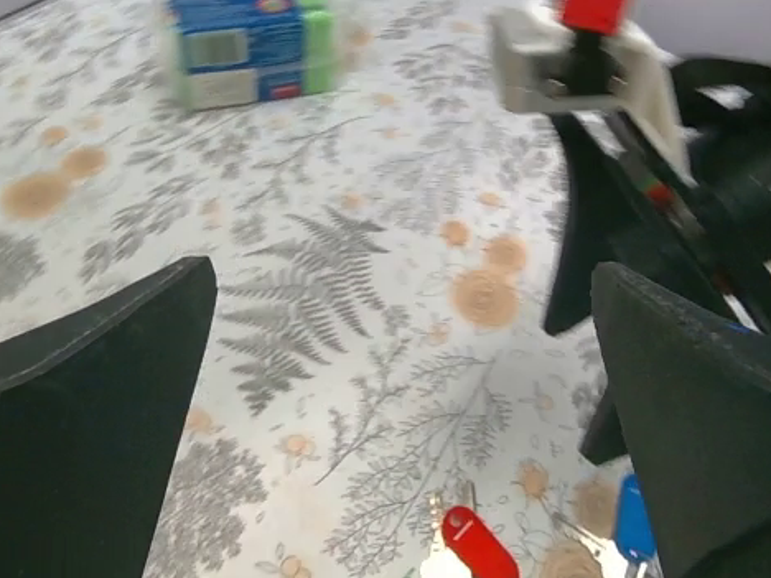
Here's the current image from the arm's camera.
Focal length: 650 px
Operator: Looking at this photo, which side of the red key at (465, 536) holds the blue key at (635, 537), left or right?
Robot: right
Operator: If the arm slides the blue key at (635, 537) to the left in the image, does that move it toward or away from the red key at (465, 536)?
Robot: toward
